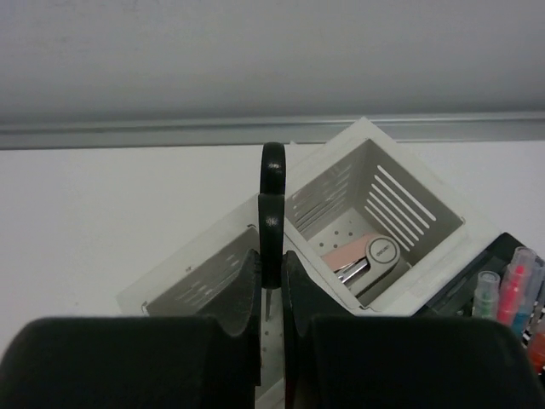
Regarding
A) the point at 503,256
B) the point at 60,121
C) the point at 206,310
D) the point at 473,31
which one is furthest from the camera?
the point at 60,121

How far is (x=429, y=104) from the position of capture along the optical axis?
1.293ft

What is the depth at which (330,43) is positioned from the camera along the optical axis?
1.111ft

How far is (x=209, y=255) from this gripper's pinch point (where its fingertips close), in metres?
0.052

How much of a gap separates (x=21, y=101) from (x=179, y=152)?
25.7 centimetres

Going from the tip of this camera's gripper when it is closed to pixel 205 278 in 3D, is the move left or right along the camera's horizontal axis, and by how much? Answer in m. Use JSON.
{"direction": "left", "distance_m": 0.041}

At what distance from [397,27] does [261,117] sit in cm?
17.5

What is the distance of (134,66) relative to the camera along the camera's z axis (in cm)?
38.3

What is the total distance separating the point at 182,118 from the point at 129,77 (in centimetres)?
7.8

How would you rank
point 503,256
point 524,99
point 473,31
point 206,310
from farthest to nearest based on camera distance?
point 524,99, point 473,31, point 503,256, point 206,310

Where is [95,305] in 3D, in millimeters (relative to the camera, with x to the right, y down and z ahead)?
(-172, 94, 316)

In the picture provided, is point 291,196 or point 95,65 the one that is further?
point 95,65

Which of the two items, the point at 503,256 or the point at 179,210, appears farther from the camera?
the point at 179,210

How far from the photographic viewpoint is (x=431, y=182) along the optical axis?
0.624 feet

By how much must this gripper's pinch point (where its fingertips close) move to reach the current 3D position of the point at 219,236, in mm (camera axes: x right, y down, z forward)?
(-31, -6, 42)

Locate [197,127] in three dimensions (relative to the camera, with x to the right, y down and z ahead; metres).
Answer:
(-0.100, -0.099, 0.418)

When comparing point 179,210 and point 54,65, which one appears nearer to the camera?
point 179,210

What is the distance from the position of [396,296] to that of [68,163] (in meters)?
0.395

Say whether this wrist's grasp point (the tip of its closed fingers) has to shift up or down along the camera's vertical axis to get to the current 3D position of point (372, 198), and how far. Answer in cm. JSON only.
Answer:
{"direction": "up", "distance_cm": 2.9}

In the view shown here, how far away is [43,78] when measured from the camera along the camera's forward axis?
0.411m

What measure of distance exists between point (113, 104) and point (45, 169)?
0.388 feet

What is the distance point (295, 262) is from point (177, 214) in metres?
0.249

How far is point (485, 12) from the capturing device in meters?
0.299

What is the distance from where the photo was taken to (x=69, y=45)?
0.366 m

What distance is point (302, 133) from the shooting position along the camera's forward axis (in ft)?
1.267

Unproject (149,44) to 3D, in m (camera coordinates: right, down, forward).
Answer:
(-0.137, -0.174, 0.357)

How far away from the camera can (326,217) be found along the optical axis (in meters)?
0.274
